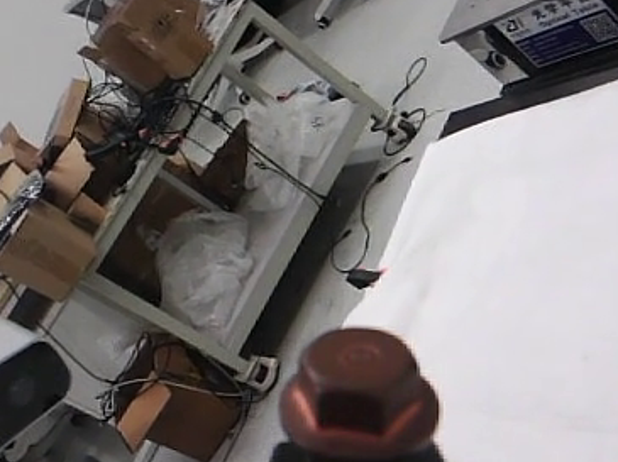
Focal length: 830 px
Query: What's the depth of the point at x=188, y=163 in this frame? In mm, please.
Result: 3228mm
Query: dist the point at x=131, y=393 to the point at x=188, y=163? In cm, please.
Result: 94.2cm
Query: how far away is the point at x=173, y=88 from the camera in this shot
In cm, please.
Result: 260.7cm
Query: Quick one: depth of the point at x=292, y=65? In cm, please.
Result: 361.7cm
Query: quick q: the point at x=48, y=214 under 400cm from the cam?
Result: yes
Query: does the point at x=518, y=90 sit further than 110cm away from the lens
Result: no
